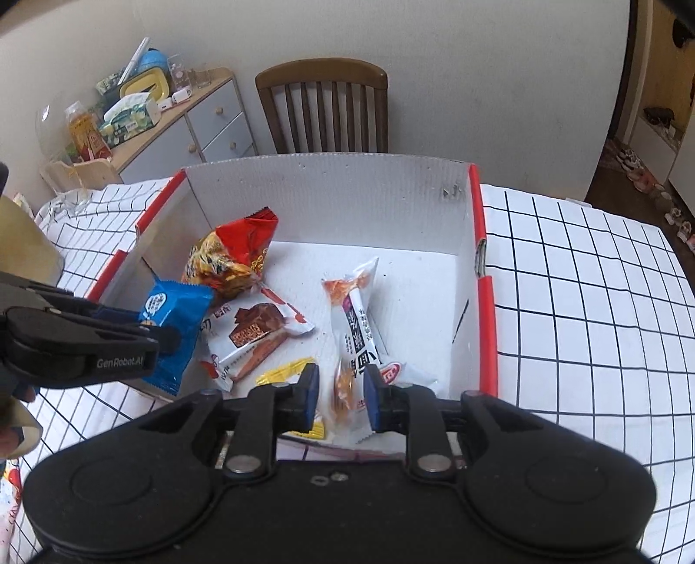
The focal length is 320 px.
Estimate the camera's range to point (496, 119). Answer in cm. Leave out the unit. -> 82.5
what depth is point (261, 303) at
Answer in cm. Leave out the unit. -> 26.5
Where along the depth axis is point (392, 121), counting from the camera, in cm? Leave out the unit. -> 92.6
Point (249, 76) — depth, in cm? Leave out the unit. -> 85.8
How far is point (187, 225) from where the picture was taken, in cm? Leave out the unit. -> 30.3
How far into the scene is point (578, 133), counting from the camera, in cm? Leave out the unit. -> 75.3
